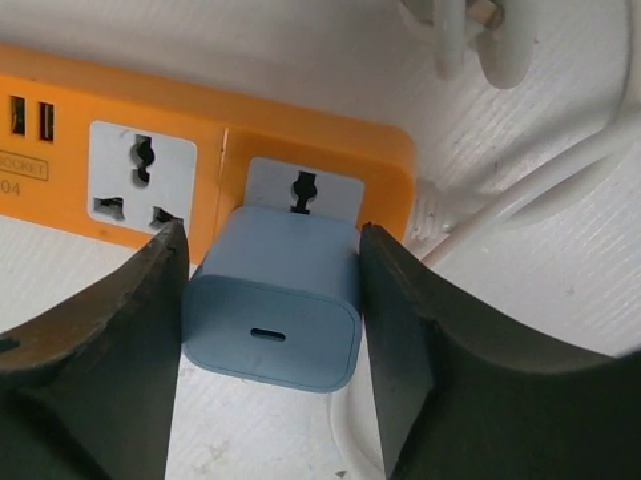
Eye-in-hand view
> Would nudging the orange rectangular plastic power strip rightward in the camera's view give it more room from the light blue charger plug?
No.
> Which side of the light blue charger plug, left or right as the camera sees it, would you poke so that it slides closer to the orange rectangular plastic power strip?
Right.
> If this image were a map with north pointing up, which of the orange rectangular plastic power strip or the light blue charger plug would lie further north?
The orange rectangular plastic power strip.
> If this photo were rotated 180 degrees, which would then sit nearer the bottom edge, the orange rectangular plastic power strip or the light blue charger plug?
The orange rectangular plastic power strip.
